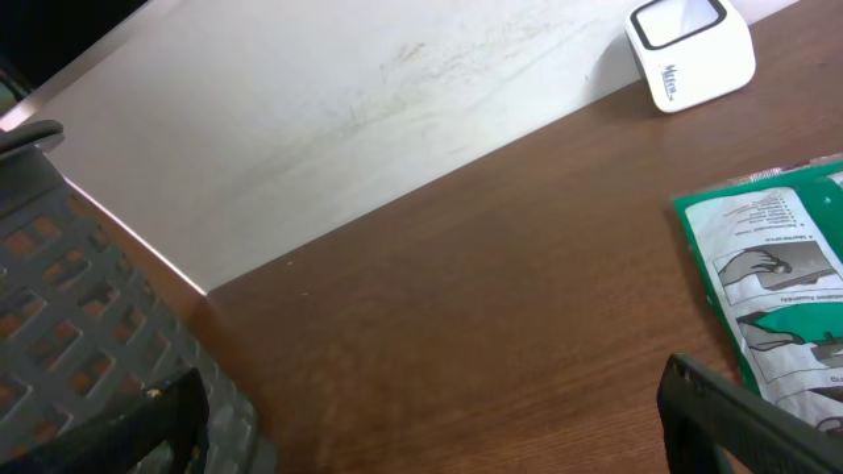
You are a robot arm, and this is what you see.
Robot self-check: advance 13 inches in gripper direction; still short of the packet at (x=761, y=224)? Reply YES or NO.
NO
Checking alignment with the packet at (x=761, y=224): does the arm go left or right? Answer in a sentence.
The packet at (x=761, y=224) is positioned to the gripper's right.
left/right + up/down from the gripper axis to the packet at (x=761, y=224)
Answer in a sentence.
Aligning the claw with the packet at (x=761, y=224) in gripper coordinates takes 8.3 inches to the right and 1.4 inches down.
